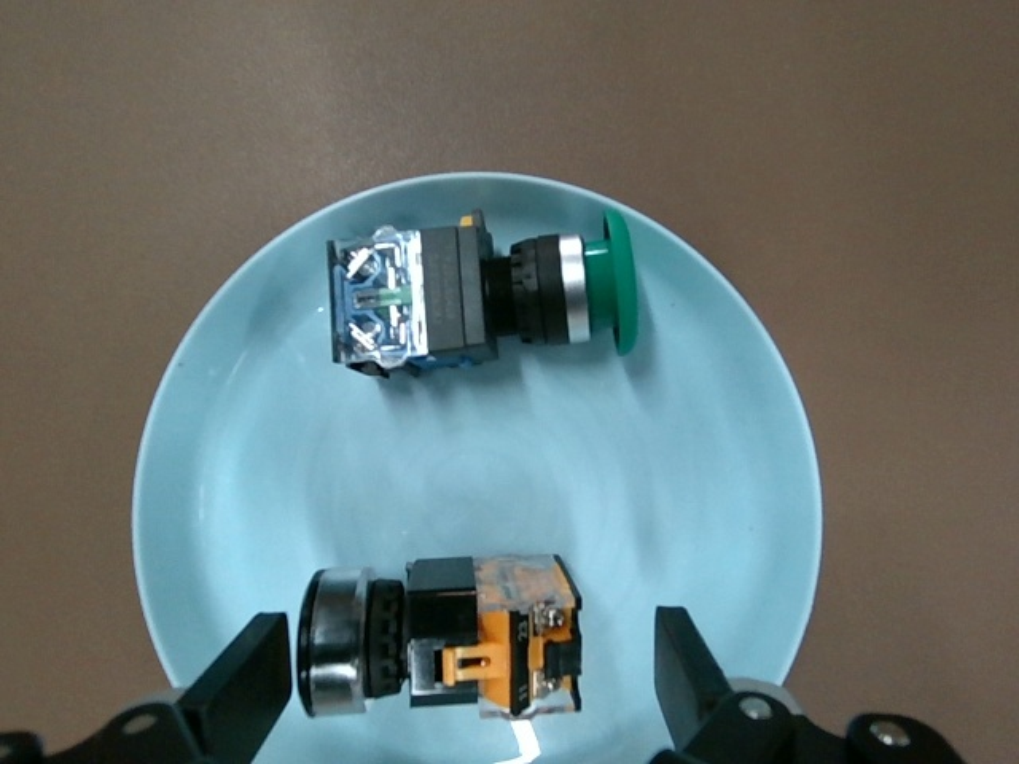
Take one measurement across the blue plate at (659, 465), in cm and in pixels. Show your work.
Physical size ~ 18.2 cm
Edges: (137, 468), (815, 468)
Apparent size = 815 - 137 = 678 px
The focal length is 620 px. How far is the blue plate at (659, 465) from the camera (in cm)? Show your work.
Depth = focal length * physical size / apparent size = 620 * 18.2 / 678 = 16.6 cm
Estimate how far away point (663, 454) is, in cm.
17.8
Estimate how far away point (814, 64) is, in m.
0.19
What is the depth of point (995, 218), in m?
0.18
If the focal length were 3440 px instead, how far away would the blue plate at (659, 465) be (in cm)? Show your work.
Depth = focal length * physical size / apparent size = 3440 * 18.2 / 678 = 92.3 cm
